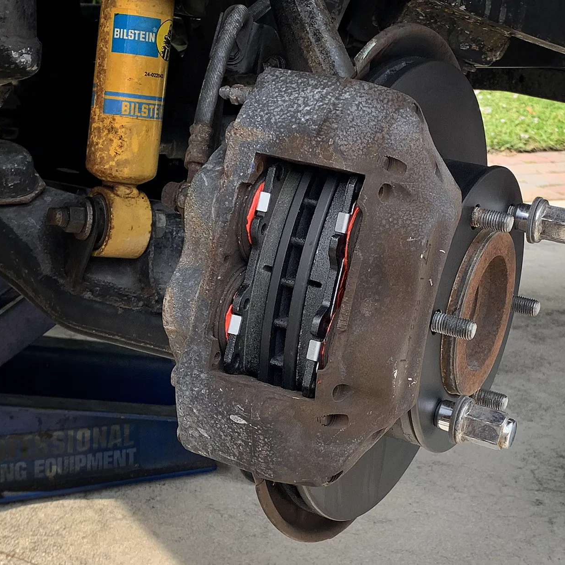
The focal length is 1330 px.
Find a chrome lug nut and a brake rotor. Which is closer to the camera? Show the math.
Chrome lug nut: pixel (550, 223), depth ≈ 80.6 cm
Brake rotor: pixel (467, 154), depth ≈ 89.1 cm
Comparison: 80.6 < 89.1
Closer to the camera: chrome lug nut
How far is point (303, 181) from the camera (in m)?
0.738
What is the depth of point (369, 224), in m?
0.704
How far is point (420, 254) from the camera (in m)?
0.707
